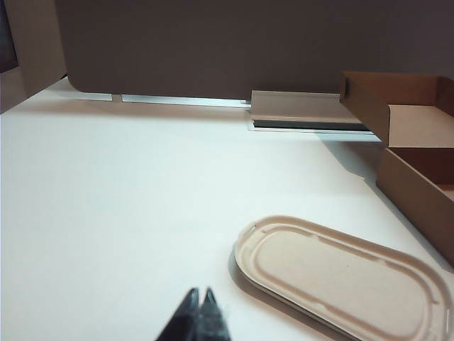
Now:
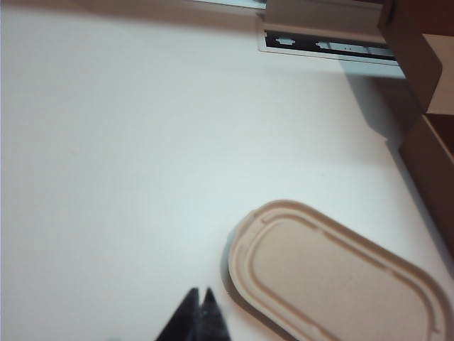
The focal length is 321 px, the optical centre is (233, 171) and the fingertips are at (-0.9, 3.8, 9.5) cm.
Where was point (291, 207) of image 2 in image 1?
[287, 222]
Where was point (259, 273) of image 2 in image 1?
[264, 267]
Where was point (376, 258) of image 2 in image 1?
[368, 252]
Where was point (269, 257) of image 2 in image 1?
[272, 255]
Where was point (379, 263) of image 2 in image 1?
[372, 256]
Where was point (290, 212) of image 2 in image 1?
[286, 225]
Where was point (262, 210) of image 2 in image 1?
[261, 222]
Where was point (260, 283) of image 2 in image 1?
[266, 273]
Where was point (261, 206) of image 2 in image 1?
[259, 219]
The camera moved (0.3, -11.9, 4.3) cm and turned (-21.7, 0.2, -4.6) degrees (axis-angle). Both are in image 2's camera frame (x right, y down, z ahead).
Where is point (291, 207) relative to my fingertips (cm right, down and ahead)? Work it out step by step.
Match in image 1: (287, 222)
Lens distortion: small
Corrected for the turn = (287, 222) rotated by (21.7, -0.2, 4.6) degrees = (287, 103)
Shift in y = 103 - 207 = -104 px
Pixels from centre = 103 - 171 = -68 px
Depth = (focal length * move down - pixels from centre * move ahead) / shift = (321 * (-11.9) - (-68) * 4.3) / (-104) = (-3819.9 - (-292.4)) / (-104) = -3527.5 / (-104) = 33.9 cm
Right of the camera = (x - centre x) * depth / focal length = (291 - 233) * 33.9 / 321 = 6.1 cm
Down from the camera = (y - centre y) * depth / focal length = (207 - 171) * 33.9 / 321 = 3.8 cm
Offset = (right, down, depth) - fingertips = (6.1, 3.8, 33.9) - (-0.9, 3.8, 9.5) = (7.0, 0.0, 24.4) cm
Between the fingers? no
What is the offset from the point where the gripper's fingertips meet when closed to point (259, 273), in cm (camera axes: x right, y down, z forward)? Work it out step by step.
Match in image 1: (264, 267)
Lens distortion: small
Corrected for the turn = (264, 267) rotated by (21.7, -0.2, 4.6) degrees = (259, 145)
Shift in y = 145 - 273 = -128 px
Pixels from centre = 145 - 171 = -26 px
Depth = (focal length * move down - pixels from centre * move ahead) / shift = (321 * (-11.9) - (-26) * 4.3) / (-128) = (-3819.9 - (-111.8)) / (-128) = -3708.1 / (-128) = 29.0 cm
Right of the camera = (x - centre x) * depth / focal length = (259 - 233) * 29.0 / 321 = 2.3 cm
Down from the camera = (y - centre y) * depth / focal length = (273 - 171) * 29.0 / 321 = 9.2 cm
Offset = (right, down, depth) - fingertips = (2.3, 9.2, 29.0) - (-0.9, 3.8, 9.5) = (3.2, 5.4, 19.5) cm
Between the fingers? no
